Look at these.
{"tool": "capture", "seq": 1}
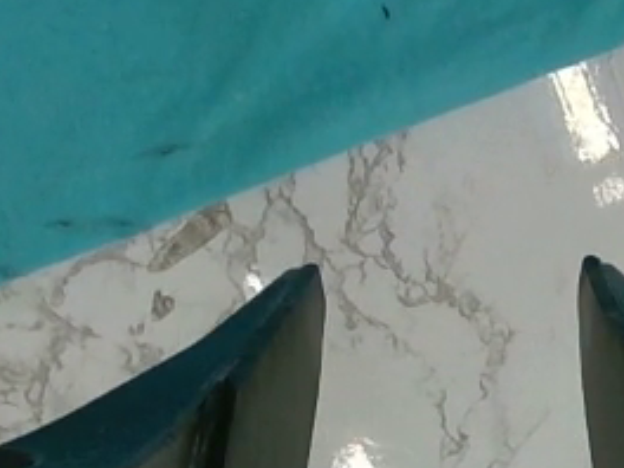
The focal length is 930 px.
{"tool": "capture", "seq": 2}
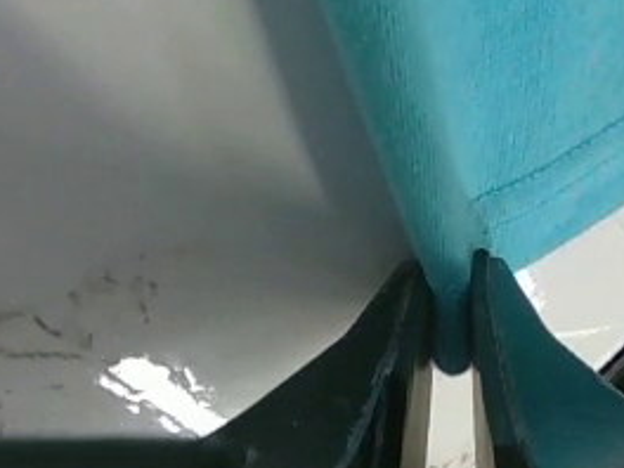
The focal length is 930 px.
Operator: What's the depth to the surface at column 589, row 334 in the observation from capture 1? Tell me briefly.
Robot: I'd say 13.5 centimetres.
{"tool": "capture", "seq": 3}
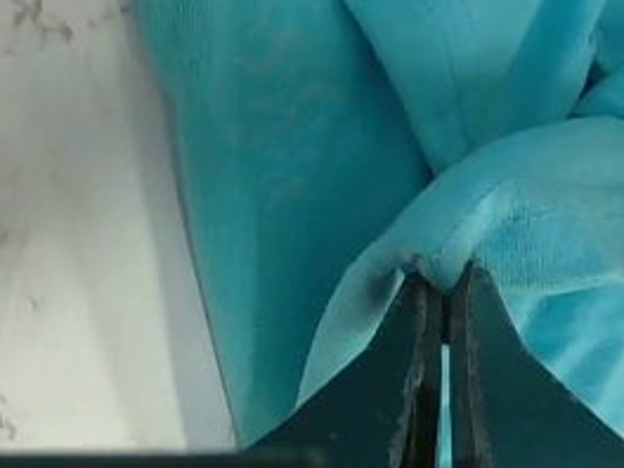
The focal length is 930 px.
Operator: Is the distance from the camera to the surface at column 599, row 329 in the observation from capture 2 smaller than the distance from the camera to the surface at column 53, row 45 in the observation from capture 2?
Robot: Nope.
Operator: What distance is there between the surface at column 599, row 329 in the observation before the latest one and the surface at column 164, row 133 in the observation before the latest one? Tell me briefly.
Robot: It's about 10.6 centimetres.
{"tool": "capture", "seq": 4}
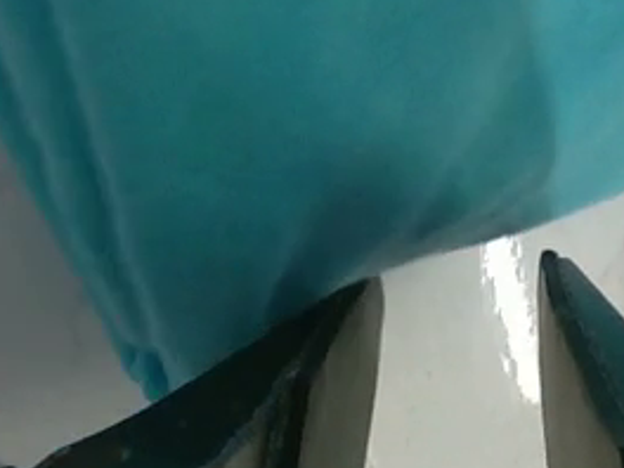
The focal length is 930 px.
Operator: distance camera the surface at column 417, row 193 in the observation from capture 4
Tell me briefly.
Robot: About 13.6 centimetres.
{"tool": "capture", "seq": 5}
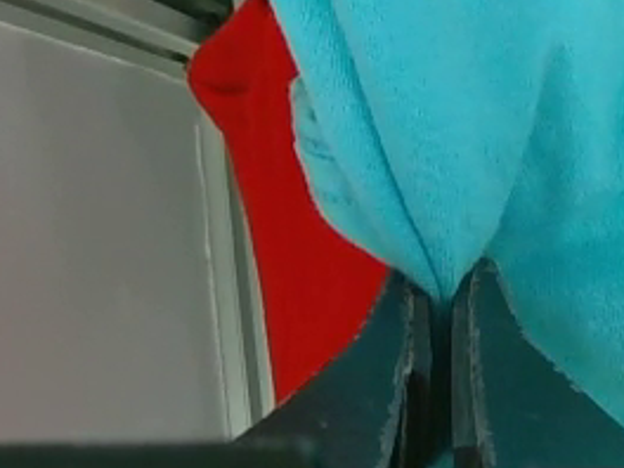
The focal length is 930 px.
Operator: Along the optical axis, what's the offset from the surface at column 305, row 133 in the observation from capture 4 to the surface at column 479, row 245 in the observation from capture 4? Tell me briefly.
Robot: Roughly 3.6 centimetres farther from the camera.
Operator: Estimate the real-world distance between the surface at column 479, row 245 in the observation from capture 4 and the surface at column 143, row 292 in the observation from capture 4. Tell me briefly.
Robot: My estimate is 6.1 centimetres.
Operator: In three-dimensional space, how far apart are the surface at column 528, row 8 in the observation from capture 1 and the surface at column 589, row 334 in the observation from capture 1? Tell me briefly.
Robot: Looks like 10.3 centimetres.
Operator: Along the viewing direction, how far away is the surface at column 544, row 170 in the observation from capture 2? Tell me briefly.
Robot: I'd estimate 14.5 centimetres.
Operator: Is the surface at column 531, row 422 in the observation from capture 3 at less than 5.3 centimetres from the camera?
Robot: Nope.
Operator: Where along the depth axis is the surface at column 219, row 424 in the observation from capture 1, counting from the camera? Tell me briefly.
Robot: 9.0 centimetres from the camera.
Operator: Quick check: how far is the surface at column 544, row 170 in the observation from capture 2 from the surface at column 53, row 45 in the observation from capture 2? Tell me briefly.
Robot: About 7.6 centimetres apart.
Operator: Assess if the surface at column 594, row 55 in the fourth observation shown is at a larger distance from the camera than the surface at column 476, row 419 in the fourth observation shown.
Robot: Nope.
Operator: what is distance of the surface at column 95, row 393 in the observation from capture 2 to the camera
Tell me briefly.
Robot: Somewhere near 13.4 centimetres.
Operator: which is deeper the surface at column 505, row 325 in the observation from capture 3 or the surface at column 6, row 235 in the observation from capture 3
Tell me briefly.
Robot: It would be the surface at column 6, row 235 in the observation from capture 3.
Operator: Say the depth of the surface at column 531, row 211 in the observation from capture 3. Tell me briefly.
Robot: 16.2 centimetres or so.
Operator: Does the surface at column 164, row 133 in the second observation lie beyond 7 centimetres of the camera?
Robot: Yep.
